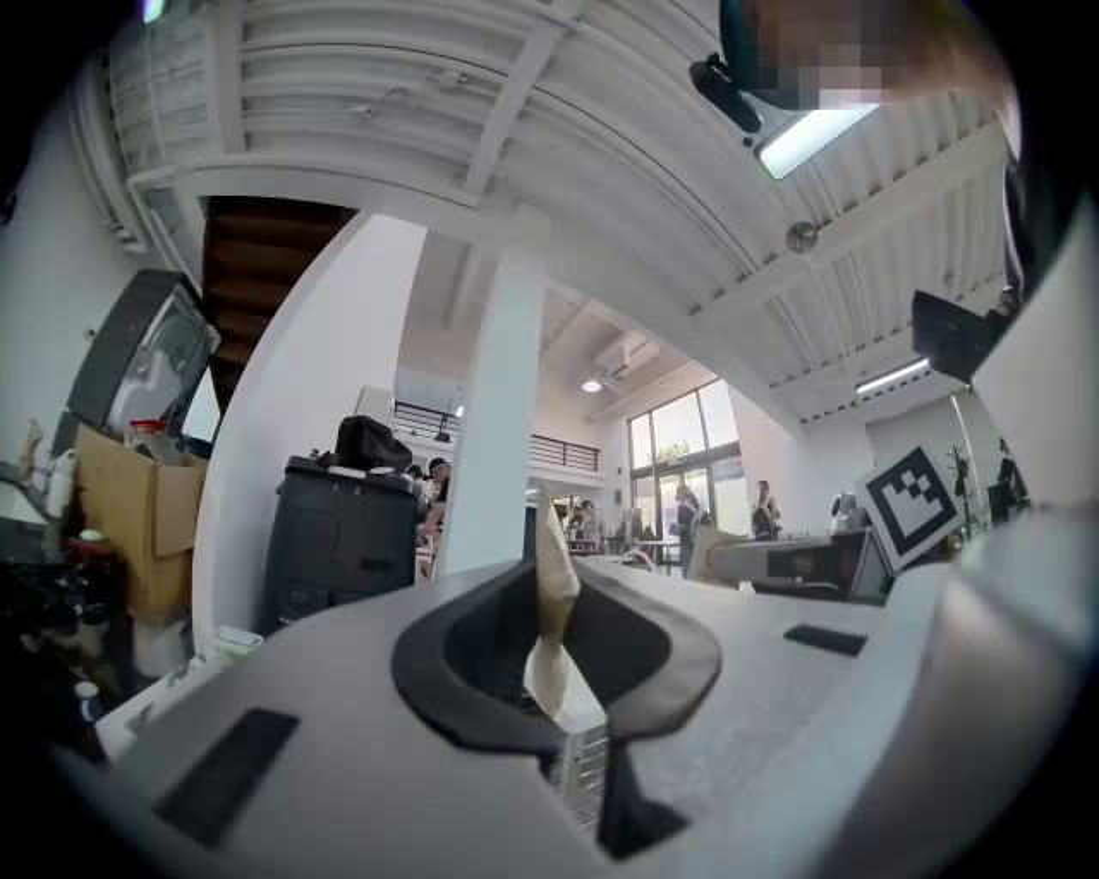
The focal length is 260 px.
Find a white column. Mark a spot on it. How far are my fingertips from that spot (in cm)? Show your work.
Where the fingertips would meet: pixel (566, 555), depth ≈ 11.0 cm
White column: pixel (486, 502), depth ≈ 68.2 cm
Forward = object depth − fingertip depth = 68.2 − 11.0 = 57.2 cm
Right of the fingertips ≈ -17.7 cm
Down from the fingertips ≈ 12.5 cm
Total distance = √(forward² + right² + down²) = √(57.2² + (-17.7)² + 12.5²) = 61.2 cm
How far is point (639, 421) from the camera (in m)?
7.03
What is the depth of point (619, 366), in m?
6.21
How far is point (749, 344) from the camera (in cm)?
211.7
